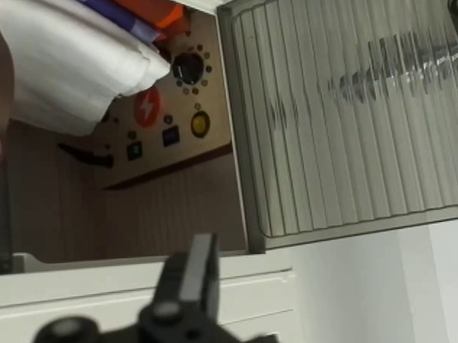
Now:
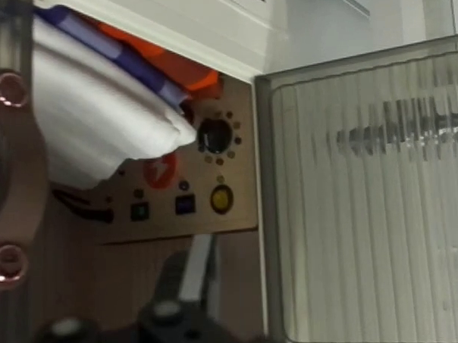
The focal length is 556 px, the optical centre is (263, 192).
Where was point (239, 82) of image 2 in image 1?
[204, 14]
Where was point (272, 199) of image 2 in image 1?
[241, 114]
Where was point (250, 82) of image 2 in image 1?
[213, 13]
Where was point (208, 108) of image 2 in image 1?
[181, 45]
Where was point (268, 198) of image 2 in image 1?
[237, 113]
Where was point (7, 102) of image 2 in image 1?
out of view
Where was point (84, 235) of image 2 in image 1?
[91, 181]
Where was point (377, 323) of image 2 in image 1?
[340, 209]
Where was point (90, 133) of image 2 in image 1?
[73, 72]
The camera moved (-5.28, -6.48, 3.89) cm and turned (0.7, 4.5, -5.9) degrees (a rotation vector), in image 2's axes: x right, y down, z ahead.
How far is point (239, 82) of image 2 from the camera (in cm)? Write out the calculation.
Match in image 1: (204, 14)
Lens distortion: small
Corrected for the turn = (204, 14) rotated by (-0.7, -4.5, 5.9) degrees = (178, 12)
Shift in y = 12 - 82 = -70 px
Pixels from centre = 12 - 192 = -180 px
Depth = (focal length × move down - pixels from centre × move ahead) / shift = (556 × (-6.48) - (-180) × 3.89) / (-70) = (-3602.88 - (-700.2)) / (-70) = -2902.68 / (-70) = 41.5 cm
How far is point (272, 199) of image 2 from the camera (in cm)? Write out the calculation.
Match in image 1: (241, 114)
Lens distortion: small
Corrected for the turn = (241, 114) rotated by (-0.7, -4.5, 5.9) degrees = (205, 116)
Shift in y = 116 - 199 = -83 px
Pixels from centre = 116 - 192 = -76 px
Depth = (focal length × move down - pixels from centre × move ahead) / shift = (556 × (-6.48) - (-76) × 3.89) / (-83) = (-3602.88 - (-295.64)) / (-83) = -3307.24 / (-83) = 39.8 cm
